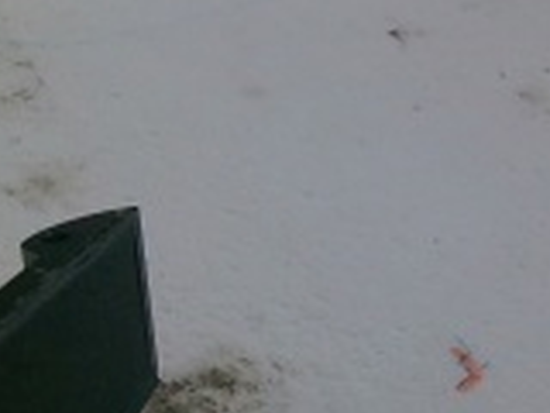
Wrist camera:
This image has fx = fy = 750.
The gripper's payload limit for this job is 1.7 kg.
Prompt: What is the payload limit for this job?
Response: 1.7 kg

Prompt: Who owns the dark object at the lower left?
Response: I can't tell who owns it from the photo.

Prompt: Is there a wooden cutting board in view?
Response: No, there is no wooden cutting board in view.

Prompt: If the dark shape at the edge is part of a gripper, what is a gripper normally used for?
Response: Grasping and holding things.

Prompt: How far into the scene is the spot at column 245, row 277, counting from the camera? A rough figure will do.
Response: 168 mm

